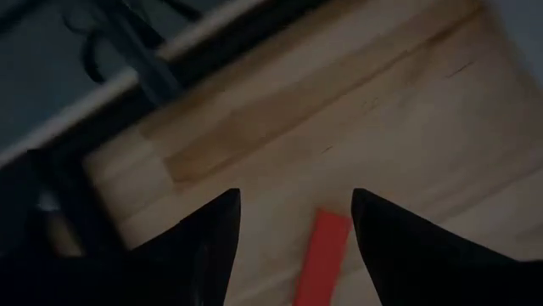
(1) Could you estimate how far the red block at (323, 254) is from the camera? Give it in cm. Tell me briefly.
Solution: Around 19.8cm.
(2) Report the depth value at the point at (388, 110). Give it in cm. Tell me briefly.
Solution: 20.5cm.
(3) What is the distance between the camera and the point at (319, 57)? Give it in cm. Tell me briefly.
Solution: Approximately 21.3cm.
(4) Compute the depth of the point at (184, 96) in camera coordinates. Give it in cm. Tell me briefly.
Solution: 22.5cm from the camera.
(5) What's the as-the-crow-flies distance from the red block at (323, 254) to the point at (500, 155)? Give it in cm. Tell me briefly.
Solution: Straight line: 14.6cm.
(6) What is the depth value of the point at (500, 155)? Give it in cm. Tell me briefly.
Solution: The depth is 19.5cm.
(7) Roughly how far is the point at (272, 213) from the point at (319, 57) in the actual scene? Give it in cm. Tell me briefly.
Solution: It's about 12.6cm.
